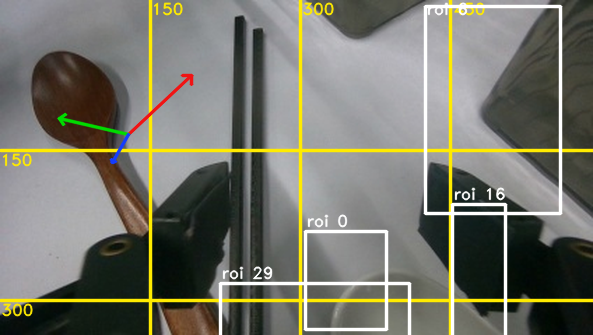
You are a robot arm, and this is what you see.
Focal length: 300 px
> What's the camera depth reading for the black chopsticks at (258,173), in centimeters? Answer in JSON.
{"value_cm": 14.1}
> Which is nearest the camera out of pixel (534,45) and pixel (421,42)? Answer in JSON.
{"value": "pixel (534,45)"}
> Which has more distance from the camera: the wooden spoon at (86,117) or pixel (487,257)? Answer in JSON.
{"value": "wooden spoon at (86,117)"}
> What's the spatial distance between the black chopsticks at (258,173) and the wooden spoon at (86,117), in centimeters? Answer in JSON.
{"value_cm": 9.7}
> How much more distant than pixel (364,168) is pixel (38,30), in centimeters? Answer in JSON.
{"value_cm": 7.9}
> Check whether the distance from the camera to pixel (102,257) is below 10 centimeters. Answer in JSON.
{"value": true}
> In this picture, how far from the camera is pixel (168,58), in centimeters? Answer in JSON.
{"value_cm": 18.4}
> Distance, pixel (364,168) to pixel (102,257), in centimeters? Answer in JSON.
{"value_cm": 10.4}
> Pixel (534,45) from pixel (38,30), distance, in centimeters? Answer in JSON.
{"value_cm": 29.3}
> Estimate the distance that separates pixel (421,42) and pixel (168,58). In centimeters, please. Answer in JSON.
{"value_cm": 14.7}
